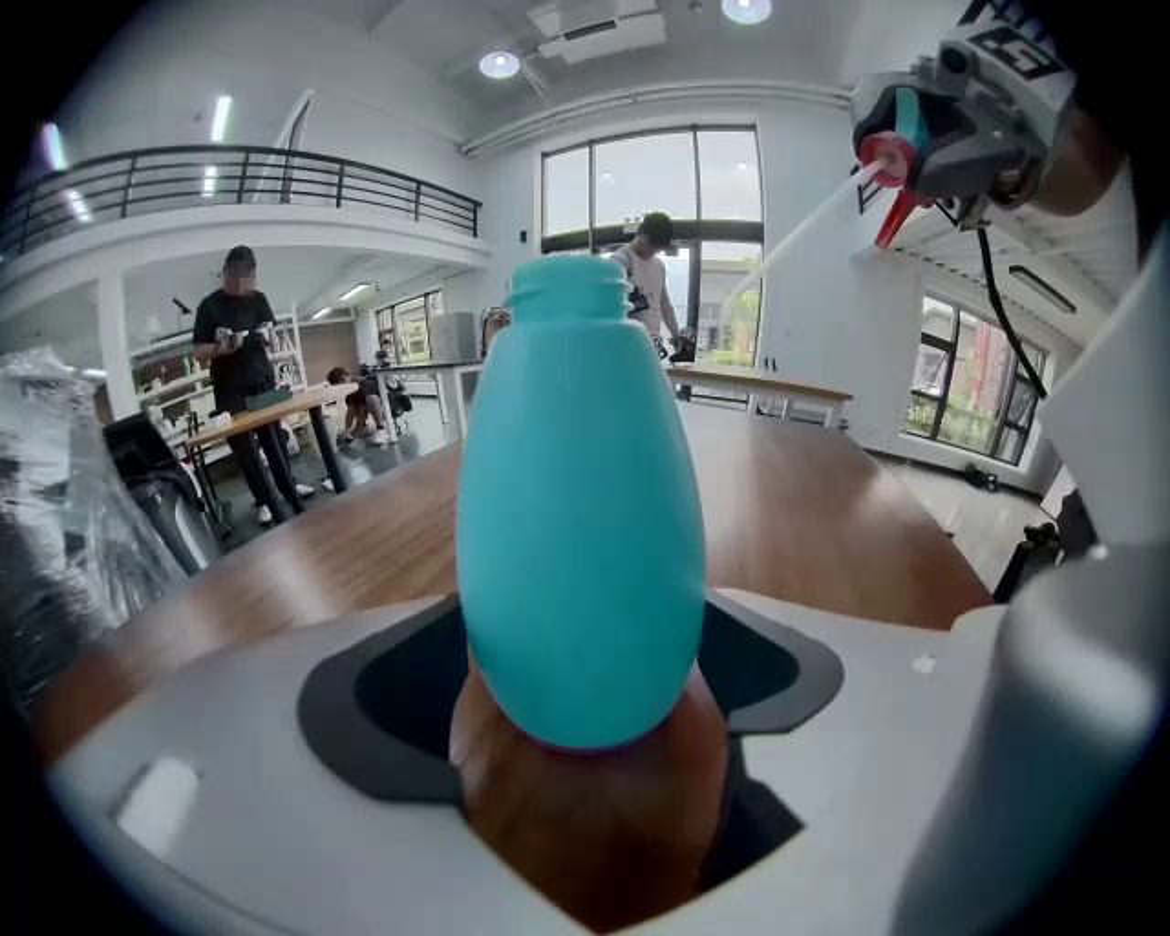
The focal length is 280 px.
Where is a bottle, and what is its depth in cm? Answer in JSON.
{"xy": [578, 518], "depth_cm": 7.2}
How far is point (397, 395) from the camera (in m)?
2.679
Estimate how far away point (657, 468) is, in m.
0.078
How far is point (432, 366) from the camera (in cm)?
185.2
